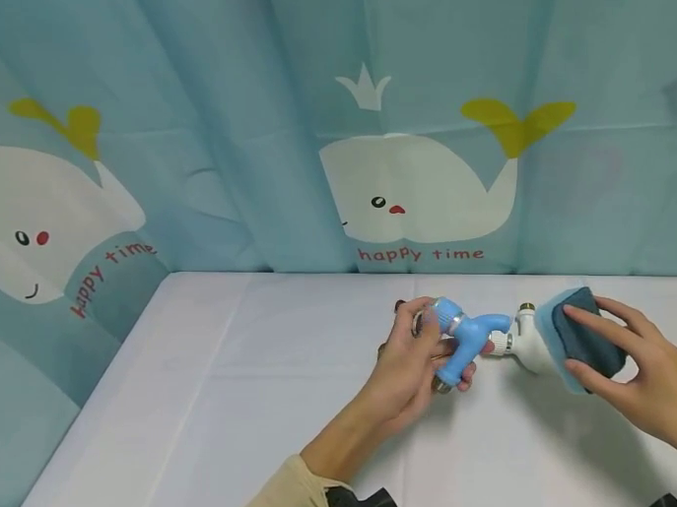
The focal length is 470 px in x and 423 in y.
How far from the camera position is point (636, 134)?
0.446m

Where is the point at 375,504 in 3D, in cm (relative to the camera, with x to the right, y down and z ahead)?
(3.1, 22.9, 38.4)

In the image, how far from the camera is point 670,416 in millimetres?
332

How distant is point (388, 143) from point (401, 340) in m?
0.231

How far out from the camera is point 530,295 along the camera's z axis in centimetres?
62.5

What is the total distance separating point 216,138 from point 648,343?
495 mm

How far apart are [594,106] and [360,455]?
43.4 cm

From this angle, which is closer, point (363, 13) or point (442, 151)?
point (363, 13)

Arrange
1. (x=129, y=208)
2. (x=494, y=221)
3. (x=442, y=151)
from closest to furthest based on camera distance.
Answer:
(x=442, y=151) → (x=494, y=221) → (x=129, y=208)

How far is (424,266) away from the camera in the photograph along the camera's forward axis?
687mm

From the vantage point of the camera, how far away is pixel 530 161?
1.639ft

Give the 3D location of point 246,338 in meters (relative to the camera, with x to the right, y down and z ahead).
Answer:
(-0.122, 0.128, 0.673)

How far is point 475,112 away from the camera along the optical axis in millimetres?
454

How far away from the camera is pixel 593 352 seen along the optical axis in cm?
42.1

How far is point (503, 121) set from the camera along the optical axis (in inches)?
18.15

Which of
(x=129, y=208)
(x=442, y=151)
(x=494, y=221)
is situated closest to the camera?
(x=442, y=151)

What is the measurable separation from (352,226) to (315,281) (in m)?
0.148

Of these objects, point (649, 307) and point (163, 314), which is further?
point (163, 314)

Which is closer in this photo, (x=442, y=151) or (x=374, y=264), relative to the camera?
(x=442, y=151)

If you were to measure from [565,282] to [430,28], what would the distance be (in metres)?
0.445

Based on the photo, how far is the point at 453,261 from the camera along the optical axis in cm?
66.2

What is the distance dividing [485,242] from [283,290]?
1.026ft

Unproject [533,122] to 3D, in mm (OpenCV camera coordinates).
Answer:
(201, -153, 457)
